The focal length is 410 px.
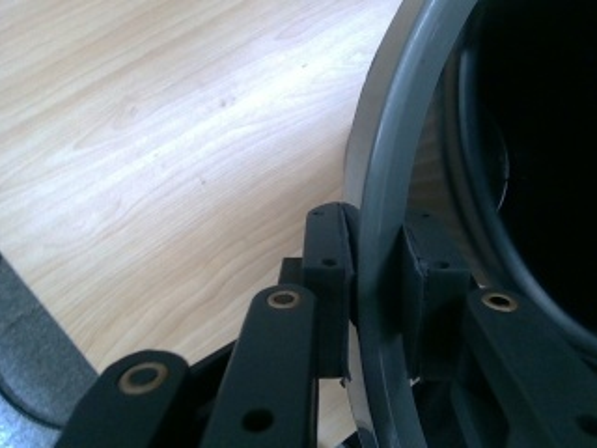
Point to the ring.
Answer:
(385, 148)

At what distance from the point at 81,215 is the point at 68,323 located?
102 mm

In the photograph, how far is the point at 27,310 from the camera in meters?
0.987

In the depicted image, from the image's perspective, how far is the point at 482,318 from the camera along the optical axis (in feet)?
0.219

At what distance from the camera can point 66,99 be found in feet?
1.273

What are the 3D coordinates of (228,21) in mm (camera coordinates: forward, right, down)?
(404, -68, -199)

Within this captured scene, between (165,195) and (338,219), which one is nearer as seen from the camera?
(338,219)

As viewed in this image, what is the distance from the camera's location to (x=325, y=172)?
0.421 m

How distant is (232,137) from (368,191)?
33.8 centimetres

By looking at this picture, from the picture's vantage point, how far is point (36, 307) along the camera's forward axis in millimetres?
991

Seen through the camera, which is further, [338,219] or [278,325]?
[338,219]

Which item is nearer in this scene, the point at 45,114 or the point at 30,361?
the point at 45,114

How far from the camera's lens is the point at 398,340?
9.3 centimetres

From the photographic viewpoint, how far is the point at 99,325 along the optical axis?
398mm

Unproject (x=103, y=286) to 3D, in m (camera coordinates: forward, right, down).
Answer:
(0.397, -0.183, 0.059)

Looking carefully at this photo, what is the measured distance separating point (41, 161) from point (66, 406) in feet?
2.787

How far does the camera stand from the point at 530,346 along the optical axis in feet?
0.195
